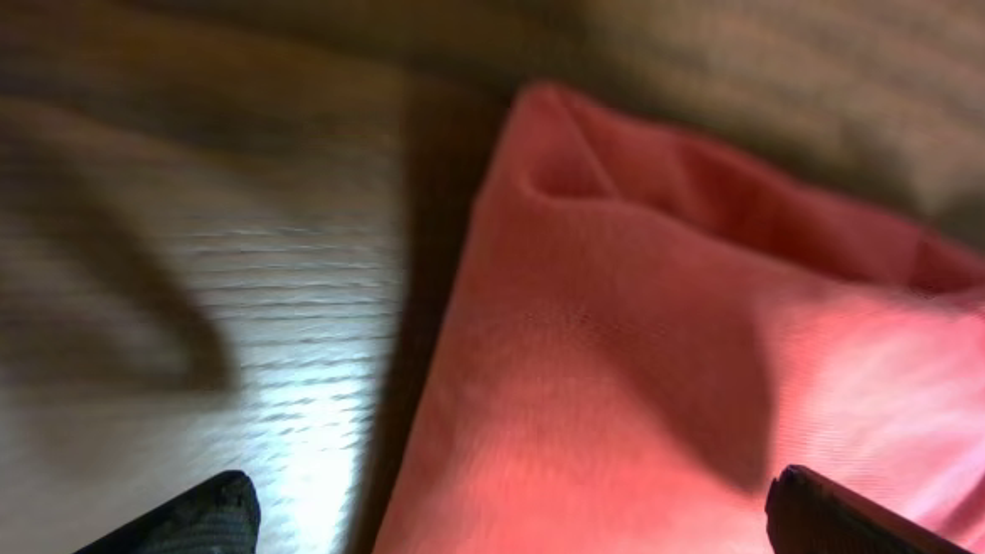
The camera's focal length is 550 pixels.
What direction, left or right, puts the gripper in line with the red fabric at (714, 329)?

To reach the red fabric at (714, 329), the hand has to go right.

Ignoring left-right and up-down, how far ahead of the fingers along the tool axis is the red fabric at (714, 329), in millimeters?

In the gripper's forward direction, the gap from the tips to the red fabric at (714, 329) measures 31 mm.

